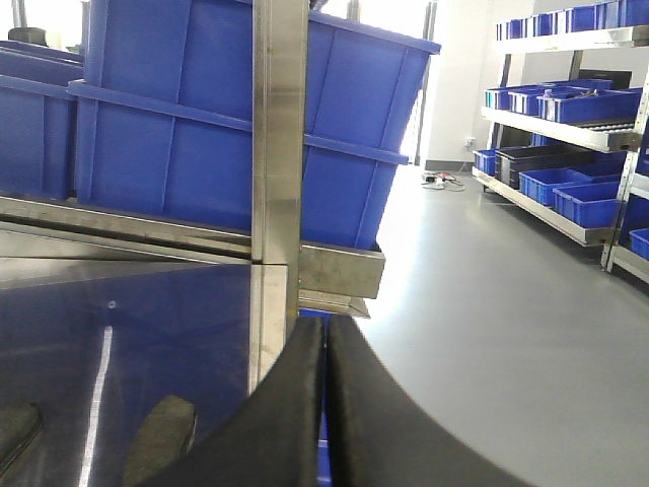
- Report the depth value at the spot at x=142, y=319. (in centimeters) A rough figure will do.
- ~51 cm
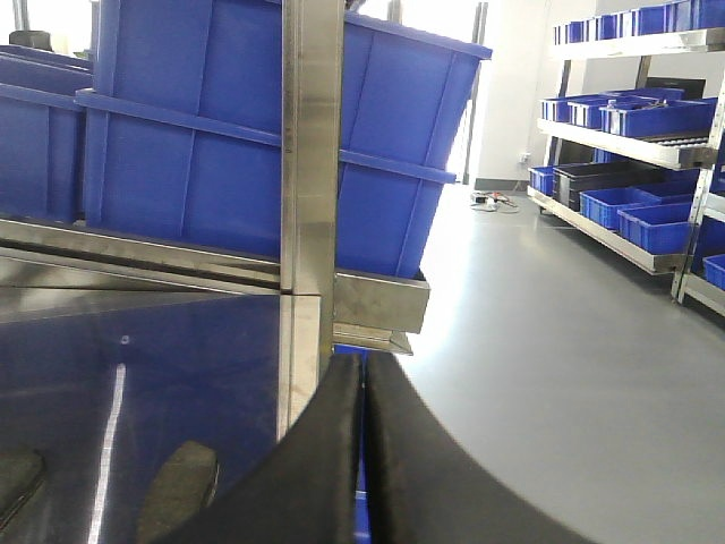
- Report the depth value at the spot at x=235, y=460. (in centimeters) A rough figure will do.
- ~39 cm
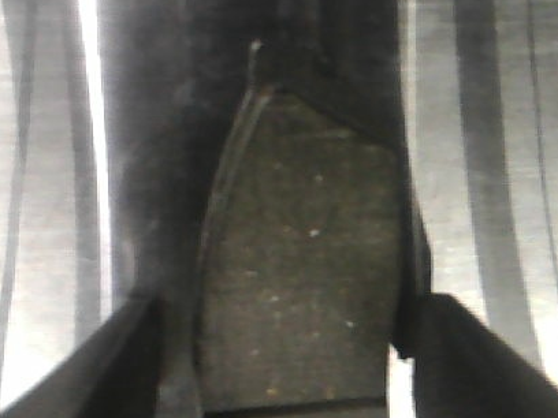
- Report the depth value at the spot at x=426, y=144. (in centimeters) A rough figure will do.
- ~12 cm
